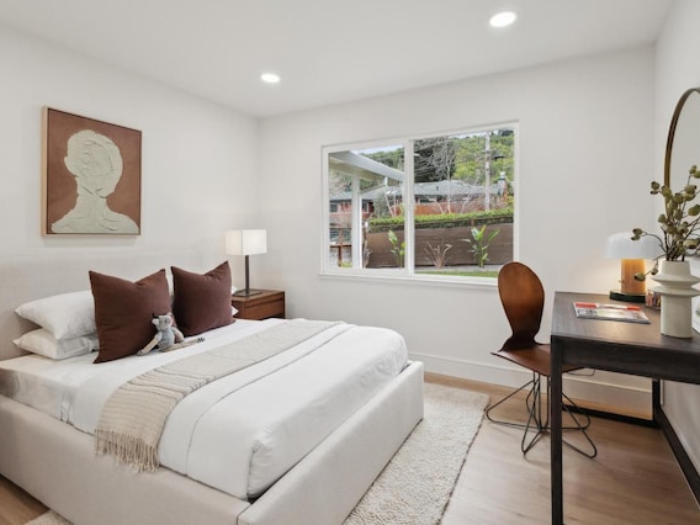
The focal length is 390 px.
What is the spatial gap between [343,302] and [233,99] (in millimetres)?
2231

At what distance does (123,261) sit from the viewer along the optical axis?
299 centimetres

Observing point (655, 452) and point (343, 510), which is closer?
point (343, 510)

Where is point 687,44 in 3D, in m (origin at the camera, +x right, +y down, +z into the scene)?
(1.77, -1.14, 2.00)

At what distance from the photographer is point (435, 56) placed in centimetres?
287

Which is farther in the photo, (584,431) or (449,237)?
(449,237)

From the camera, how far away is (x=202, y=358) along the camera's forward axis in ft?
6.87

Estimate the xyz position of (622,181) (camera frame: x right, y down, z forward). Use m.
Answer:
(1.96, -0.58, 2.75)

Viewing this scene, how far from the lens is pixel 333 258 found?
4.10 m

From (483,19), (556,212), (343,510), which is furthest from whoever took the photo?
(556,212)

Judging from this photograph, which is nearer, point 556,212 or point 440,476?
point 440,476

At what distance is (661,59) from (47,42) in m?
4.04

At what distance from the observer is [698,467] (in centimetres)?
185

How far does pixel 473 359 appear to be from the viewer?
3.33 meters

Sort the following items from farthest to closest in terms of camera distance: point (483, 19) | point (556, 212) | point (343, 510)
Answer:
point (556, 212)
point (483, 19)
point (343, 510)

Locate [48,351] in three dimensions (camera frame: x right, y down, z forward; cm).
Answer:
(-168, 50, 223)

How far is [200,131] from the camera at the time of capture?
3725mm

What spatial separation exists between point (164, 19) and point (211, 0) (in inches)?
15.5

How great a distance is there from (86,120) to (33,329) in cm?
147

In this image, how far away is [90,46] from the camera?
274 cm

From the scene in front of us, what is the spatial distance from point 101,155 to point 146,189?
0.42m

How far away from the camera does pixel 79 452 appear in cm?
171

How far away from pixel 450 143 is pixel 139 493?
3233 mm
